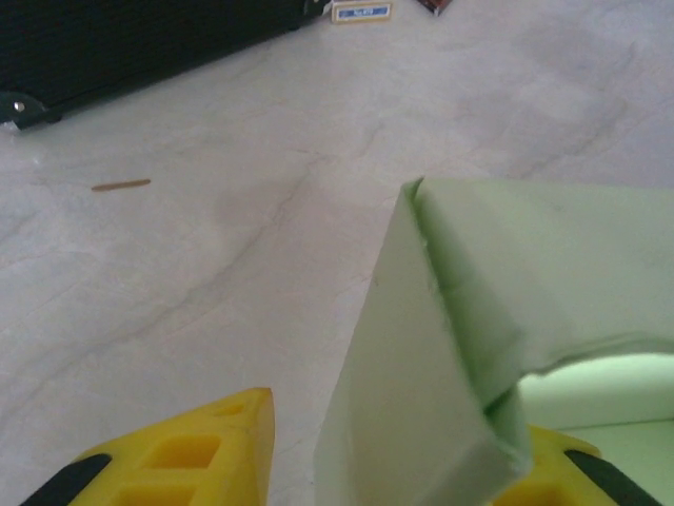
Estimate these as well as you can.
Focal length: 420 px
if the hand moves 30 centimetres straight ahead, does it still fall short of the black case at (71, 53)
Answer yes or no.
No

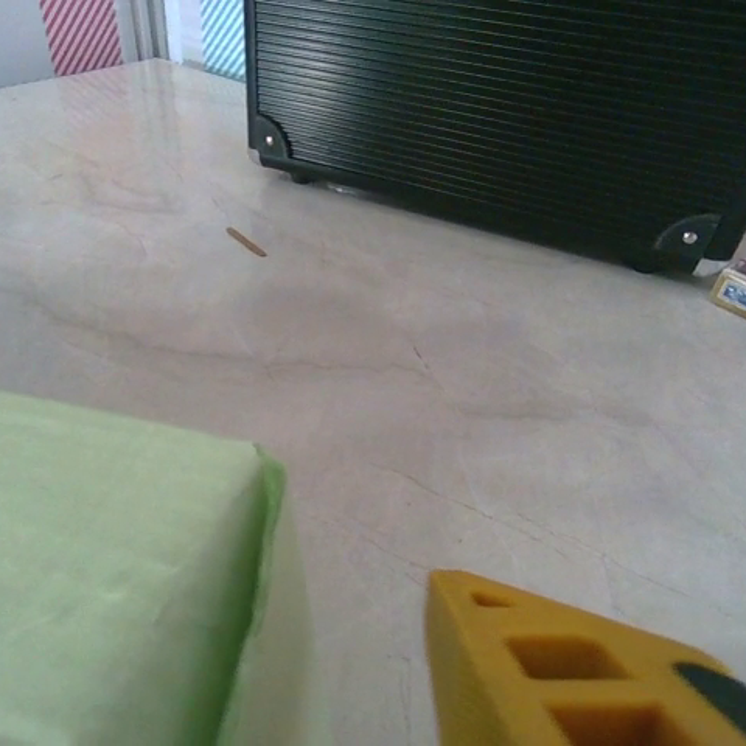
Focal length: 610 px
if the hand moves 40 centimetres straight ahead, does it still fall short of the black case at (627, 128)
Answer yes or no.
No

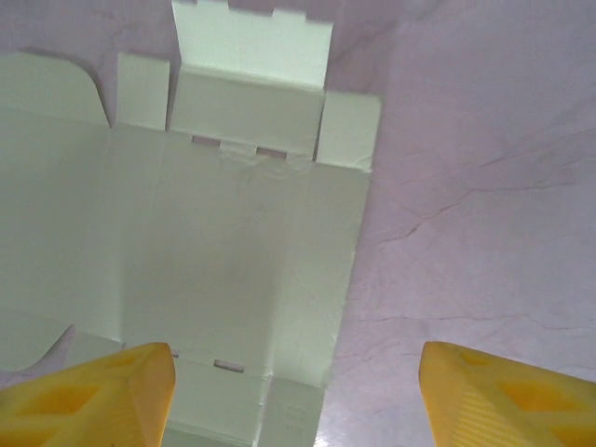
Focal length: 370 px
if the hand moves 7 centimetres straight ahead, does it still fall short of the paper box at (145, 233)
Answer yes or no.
Yes

